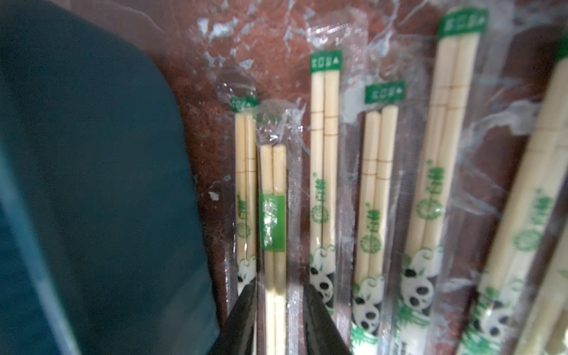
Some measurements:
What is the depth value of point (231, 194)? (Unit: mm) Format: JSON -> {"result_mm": 103}
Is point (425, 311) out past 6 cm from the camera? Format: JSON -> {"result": true}
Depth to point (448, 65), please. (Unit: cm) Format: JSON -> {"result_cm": 6.3}
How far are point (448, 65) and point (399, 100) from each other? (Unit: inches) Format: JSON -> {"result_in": 0.6}
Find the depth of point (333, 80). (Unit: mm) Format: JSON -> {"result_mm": 74}
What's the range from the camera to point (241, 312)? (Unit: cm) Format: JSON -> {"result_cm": 7.5}
